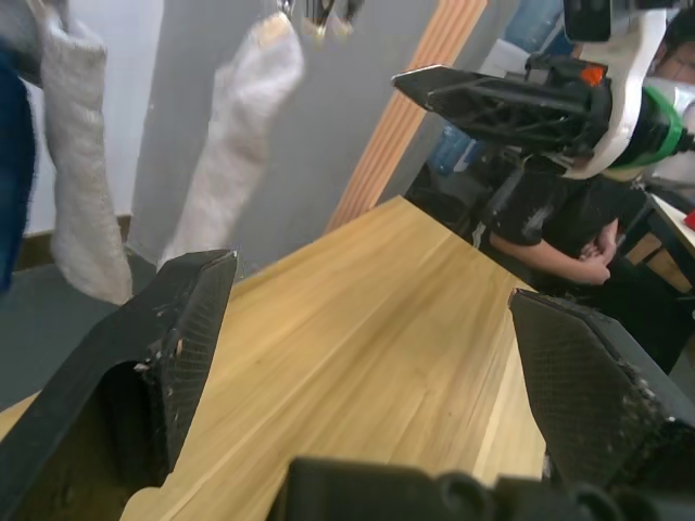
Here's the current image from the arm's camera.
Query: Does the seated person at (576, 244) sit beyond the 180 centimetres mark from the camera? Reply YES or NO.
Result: NO
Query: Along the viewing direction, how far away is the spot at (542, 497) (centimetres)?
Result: 4.8 centimetres
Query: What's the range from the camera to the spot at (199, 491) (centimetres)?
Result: 24.1 centimetres
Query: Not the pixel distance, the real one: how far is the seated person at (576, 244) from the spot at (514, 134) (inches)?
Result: 33.3 inches
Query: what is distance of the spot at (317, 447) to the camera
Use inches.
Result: 11.3 inches
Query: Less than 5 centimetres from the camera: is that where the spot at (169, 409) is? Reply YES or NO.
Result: NO
